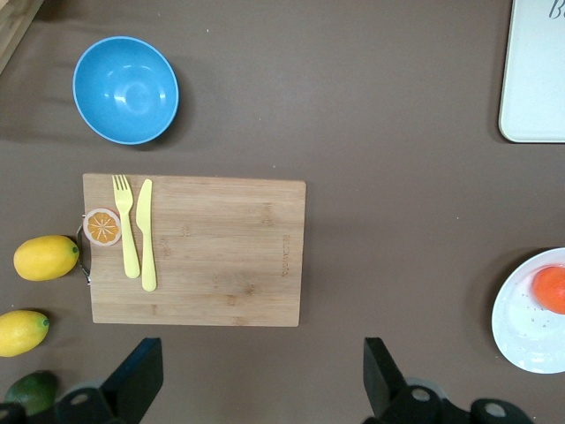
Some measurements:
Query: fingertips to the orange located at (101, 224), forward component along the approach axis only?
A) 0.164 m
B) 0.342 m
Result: B
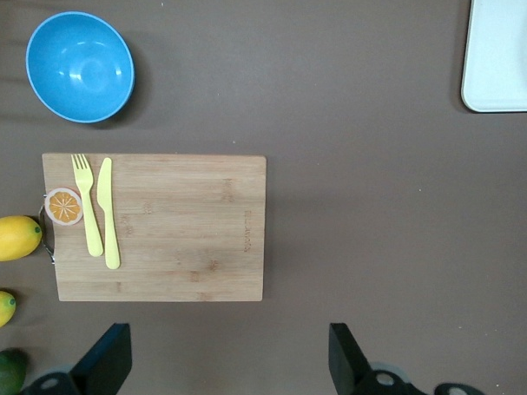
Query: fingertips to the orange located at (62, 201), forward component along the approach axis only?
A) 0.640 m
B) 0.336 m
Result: B
